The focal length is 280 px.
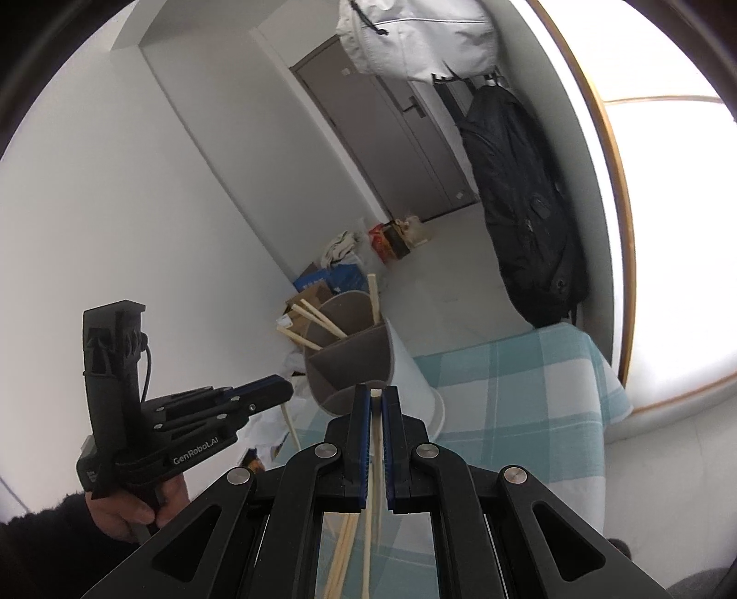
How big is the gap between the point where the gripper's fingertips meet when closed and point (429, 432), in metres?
0.20

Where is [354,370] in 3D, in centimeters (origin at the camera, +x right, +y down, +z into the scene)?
(-2.5, 5.7, 31.7)

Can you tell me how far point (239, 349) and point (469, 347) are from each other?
3.522 ft

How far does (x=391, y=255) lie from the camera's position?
6.785 ft

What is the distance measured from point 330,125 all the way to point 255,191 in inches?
50.07

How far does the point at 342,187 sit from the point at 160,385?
204.5cm

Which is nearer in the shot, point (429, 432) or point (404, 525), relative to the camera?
point (404, 525)

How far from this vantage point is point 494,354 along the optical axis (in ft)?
1.19

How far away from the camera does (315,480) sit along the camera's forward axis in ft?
0.22

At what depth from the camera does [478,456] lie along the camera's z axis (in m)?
0.26

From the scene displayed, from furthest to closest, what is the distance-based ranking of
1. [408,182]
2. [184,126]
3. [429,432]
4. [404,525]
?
[408,182]
[184,126]
[429,432]
[404,525]

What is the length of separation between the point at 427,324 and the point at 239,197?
47.47 inches

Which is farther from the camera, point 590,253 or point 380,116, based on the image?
point 380,116

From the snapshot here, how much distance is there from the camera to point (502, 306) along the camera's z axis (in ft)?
3.53

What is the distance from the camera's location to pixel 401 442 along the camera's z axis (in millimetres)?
85

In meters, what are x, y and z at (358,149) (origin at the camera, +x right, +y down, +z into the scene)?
(-0.169, -1.558, 2.271)

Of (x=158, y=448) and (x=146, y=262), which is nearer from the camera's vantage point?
(x=158, y=448)

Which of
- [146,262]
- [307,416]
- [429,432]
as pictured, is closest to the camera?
[429,432]

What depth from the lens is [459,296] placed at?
4.264 feet

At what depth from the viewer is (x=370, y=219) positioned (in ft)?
8.22

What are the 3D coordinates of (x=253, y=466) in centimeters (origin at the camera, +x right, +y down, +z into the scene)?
(-48.1, 57.0, 92.8)

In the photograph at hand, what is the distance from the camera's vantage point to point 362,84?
1.82 m

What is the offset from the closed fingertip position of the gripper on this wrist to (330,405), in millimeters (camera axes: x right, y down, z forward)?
(-50, 53, 155)

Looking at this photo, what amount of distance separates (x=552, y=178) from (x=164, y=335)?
4.121 feet

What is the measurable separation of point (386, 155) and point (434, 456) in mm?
2642

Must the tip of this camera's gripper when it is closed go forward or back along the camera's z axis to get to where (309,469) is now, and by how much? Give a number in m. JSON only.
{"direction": "back", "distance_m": 0.060}

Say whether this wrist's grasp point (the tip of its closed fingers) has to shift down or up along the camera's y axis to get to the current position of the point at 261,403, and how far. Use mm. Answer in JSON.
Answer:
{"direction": "down", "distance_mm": 25}
